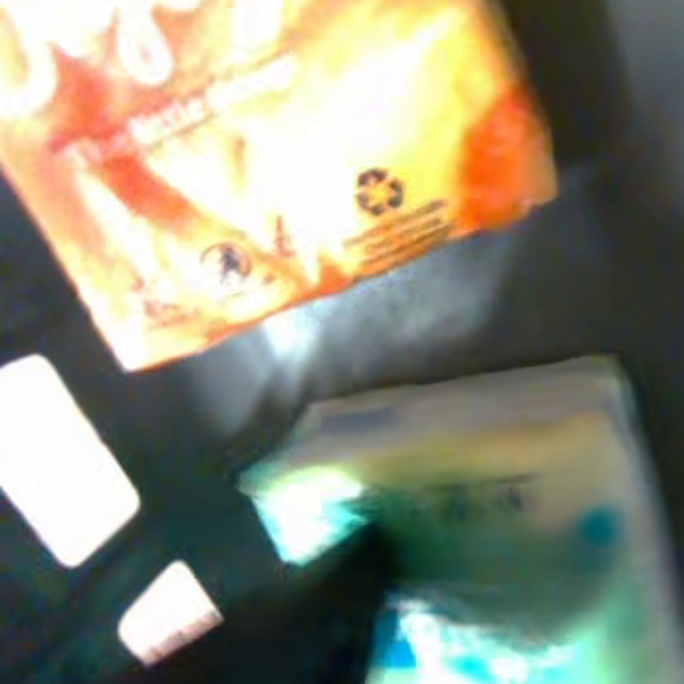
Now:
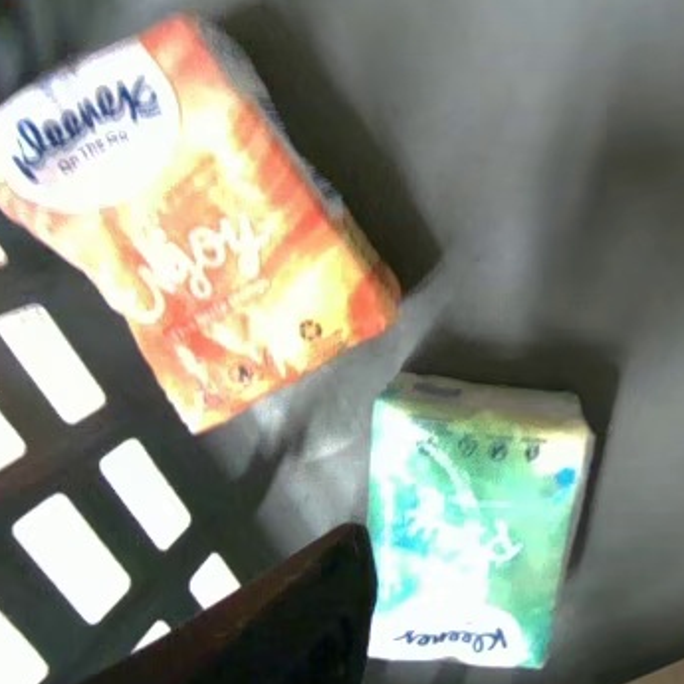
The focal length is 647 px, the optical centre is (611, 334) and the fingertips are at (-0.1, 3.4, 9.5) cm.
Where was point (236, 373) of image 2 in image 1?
[216, 264]
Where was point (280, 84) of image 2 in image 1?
out of view
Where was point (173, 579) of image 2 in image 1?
[89, 616]
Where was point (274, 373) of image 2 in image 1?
[295, 274]
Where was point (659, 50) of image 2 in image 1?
out of view
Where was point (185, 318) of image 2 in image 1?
[105, 122]
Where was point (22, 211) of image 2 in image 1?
out of view
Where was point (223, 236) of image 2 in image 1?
out of view
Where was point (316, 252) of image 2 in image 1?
[410, 14]
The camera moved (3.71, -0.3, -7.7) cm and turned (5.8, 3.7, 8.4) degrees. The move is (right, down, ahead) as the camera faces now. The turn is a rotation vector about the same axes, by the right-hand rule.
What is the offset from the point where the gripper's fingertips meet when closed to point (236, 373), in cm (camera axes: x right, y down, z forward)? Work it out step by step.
In image 1: (216, 264)
Lens distortion: small
With the camera's turn undone = (216, 264) rotated by (-5.8, -3.7, -8.4) degrees = (155, 392)
Shift in x = 155 - 236 = -81 px
Pixels from centre = 155 - 611 = -456 px
Depth = (focal length × move right - pixels from centre × move ahead) / shift = (647 × 3.71 - (-456) × (-7.7)) / (-81) = (2400.37 - 3511.2) / (-81) = -1110.83 / (-81) = 13.7 cm
Right of the camera = (x - centre x) × depth / focal length = (236 - 611) × 13.7 / 647 = -7.9 cm
Down from the camera = (y - centre y) × depth / focal length = (373 - 334) × 13.7 / 647 = 0.8 cm
Offset = (right, down, depth) - fingertips = (-7.9, 0.8, 13.7) - (-0.1, 3.4, 9.5) = (-7.8, -2.6, 4.2) cm
Between the fingers? no
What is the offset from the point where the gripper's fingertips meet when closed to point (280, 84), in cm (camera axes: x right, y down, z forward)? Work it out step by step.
In image 1: out of view, so can't triangulate
Estimated depth ≈ 15.3 cm
Right of the camera = (x - centre x) × depth / focal length = (280 - 611) × 15.3 / 647 = -7.8 cm
Down from the camera = (y - centre y) × depth / focal length = (84 - 334) × 15.3 / 647 = -5.9 cm
Offset = (right, down, depth) - fingertips = (-7.8, -5.9, 15.3) - (-0.1, 3.4, 9.5) = (-7.7, -9.3, 5.8) cm
Between the fingers? no
